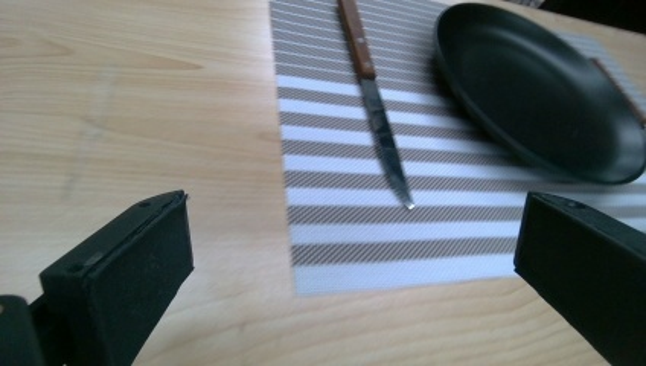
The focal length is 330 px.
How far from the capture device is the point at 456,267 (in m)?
0.19

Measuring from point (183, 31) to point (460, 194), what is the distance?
223mm

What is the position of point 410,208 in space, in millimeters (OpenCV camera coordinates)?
(55, 16, 207)

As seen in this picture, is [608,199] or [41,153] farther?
[608,199]

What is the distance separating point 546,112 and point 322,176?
236mm

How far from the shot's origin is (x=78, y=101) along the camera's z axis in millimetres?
180

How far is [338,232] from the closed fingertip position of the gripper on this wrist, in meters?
0.07

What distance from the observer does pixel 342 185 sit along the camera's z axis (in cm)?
20.1

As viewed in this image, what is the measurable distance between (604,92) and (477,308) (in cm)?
28.2

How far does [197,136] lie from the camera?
0.19 m

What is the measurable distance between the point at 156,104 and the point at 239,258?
0.10 metres

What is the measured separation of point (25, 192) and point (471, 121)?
0.29 meters

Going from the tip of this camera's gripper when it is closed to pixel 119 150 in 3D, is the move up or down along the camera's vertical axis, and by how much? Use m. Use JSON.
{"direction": "up", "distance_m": 0.025}

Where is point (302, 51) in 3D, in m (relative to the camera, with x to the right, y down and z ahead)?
(-0.016, -0.102, 0.256)

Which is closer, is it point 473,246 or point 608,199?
point 473,246

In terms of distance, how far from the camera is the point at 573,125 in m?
0.30

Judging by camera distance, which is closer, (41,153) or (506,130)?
(41,153)

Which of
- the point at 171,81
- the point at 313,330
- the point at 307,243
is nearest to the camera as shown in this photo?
the point at 313,330

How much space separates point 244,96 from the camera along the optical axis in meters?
0.21

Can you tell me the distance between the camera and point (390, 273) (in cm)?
18.0

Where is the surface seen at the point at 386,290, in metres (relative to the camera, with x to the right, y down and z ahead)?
(0.033, 0.057, 0.175)

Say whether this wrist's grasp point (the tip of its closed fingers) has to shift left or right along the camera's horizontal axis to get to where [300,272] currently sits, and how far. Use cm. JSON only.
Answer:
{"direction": "left", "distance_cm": 2.1}

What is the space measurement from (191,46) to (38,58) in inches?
3.31

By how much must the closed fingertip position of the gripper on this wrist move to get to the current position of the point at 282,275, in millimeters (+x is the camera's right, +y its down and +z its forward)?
(-30, 38, 50)

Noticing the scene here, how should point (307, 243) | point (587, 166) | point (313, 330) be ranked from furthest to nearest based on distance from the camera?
point (587, 166)
point (307, 243)
point (313, 330)

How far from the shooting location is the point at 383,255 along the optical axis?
18.4 centimetres

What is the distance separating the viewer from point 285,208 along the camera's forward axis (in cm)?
18.3
